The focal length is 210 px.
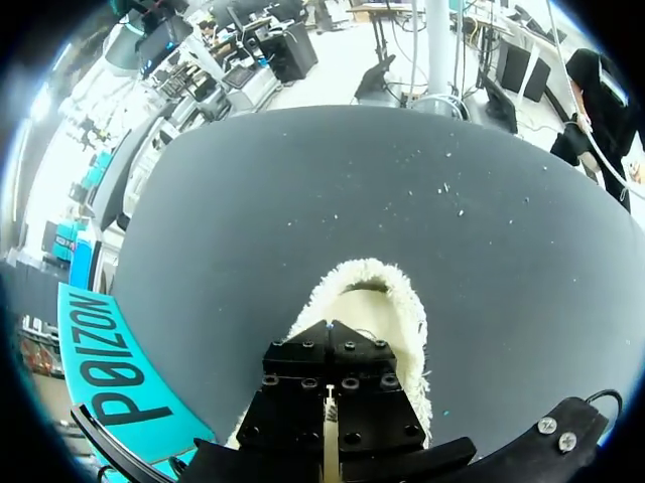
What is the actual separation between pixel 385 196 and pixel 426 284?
0.07m

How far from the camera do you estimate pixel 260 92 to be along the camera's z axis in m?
1.37

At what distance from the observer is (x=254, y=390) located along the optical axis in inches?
5.77

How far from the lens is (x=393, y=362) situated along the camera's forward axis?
2.87 inches

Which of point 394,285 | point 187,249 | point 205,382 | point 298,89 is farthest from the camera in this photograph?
point 298,89

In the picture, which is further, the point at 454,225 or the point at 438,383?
the point at 454,225

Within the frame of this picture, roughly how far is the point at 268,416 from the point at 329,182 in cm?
17.3

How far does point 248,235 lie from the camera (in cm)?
19.1

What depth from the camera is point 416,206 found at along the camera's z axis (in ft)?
0.50

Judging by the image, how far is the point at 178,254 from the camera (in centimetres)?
21.9

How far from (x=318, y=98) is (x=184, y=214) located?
1573 mm

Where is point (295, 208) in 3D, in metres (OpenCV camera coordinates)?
(-0.029, -0.034, 0.184)

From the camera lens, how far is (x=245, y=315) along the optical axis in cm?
16.9

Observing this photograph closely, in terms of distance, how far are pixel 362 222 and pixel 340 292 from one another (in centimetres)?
7.1

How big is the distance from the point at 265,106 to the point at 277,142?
1741 millimetres

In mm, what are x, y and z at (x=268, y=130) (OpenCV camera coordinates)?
(-77, -150, 234)

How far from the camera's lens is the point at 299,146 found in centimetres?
20.7

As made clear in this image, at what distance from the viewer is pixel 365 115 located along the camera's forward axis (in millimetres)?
197

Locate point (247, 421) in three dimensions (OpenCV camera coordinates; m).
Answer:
(-0.026, 0.055, 0.047)

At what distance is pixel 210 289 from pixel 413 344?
0.19 meters

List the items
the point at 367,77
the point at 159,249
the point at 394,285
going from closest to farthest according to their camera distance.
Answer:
1. the point at 394,285
2. the point at 159,249
3. the point at 367,77

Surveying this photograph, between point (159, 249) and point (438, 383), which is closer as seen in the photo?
point (438, 383)

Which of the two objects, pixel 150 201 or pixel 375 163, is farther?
pixel 150 201
